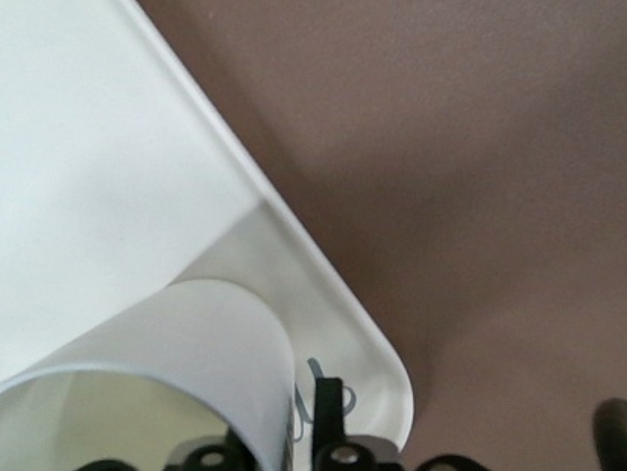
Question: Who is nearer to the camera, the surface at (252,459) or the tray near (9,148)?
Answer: The surface at (252,459) is closer.

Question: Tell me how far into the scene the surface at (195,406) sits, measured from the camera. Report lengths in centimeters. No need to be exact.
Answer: 21 centimeters or so.

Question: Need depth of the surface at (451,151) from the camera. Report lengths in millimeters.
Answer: Roughly 185 millimeters from the viewpoint.

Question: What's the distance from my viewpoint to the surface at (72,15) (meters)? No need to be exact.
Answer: The depth is 0.18 meters.

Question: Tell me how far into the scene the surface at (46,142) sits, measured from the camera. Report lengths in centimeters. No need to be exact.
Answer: I'd say 19 centimeters.

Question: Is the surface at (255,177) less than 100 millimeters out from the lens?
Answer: no

